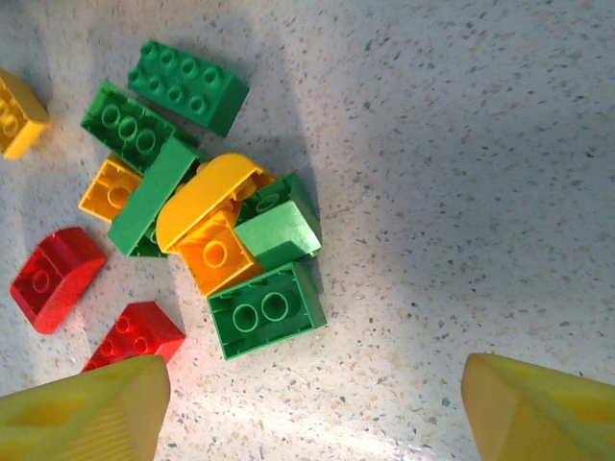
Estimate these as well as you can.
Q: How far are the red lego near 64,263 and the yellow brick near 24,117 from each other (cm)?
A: 10.5 cm.
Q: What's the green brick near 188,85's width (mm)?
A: 31 mm.
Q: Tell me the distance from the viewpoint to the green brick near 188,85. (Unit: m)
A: 0.201 m.
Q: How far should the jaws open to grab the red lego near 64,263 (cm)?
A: 3.7 cm.
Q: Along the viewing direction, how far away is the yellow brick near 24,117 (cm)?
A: 24.1 cm.
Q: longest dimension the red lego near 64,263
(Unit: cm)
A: 5.9 cm.
